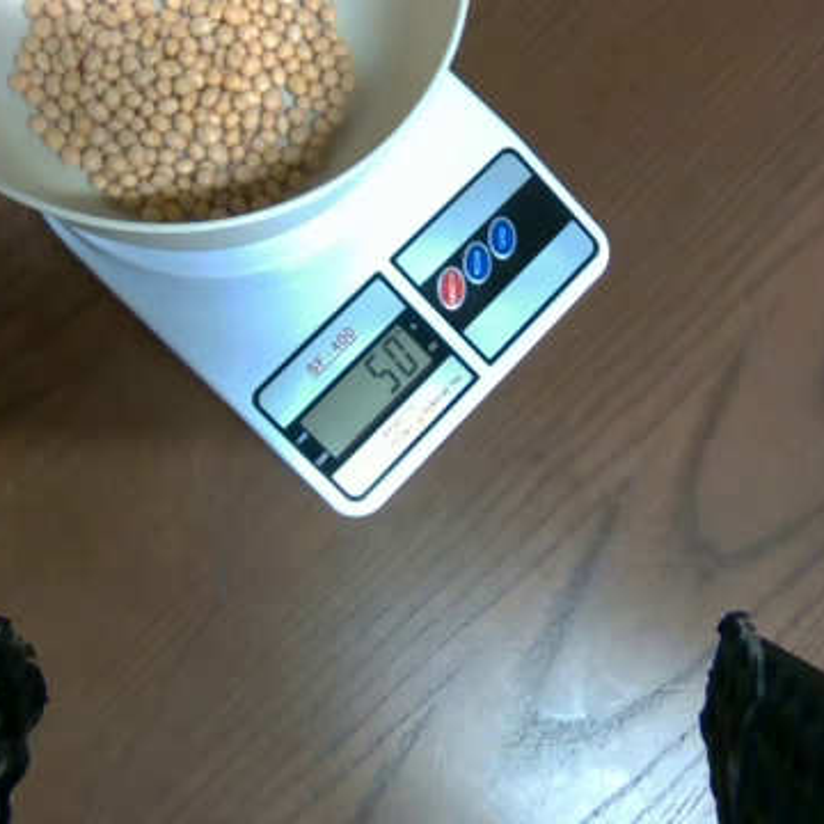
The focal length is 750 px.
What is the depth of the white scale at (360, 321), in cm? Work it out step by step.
Physical span ≈ 15.1 cm
Edges: (202, 375), (479, 98)
Span in pixels = √((479 − 202)² + (375 − 98)²) = 392 px
Depth = focal length × physical span ÷ span in pixels = 750 × 15.1 ÷ 392 = 28.9 cm
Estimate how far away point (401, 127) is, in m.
0.20
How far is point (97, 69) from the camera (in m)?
0.25
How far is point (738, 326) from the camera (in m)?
0.31
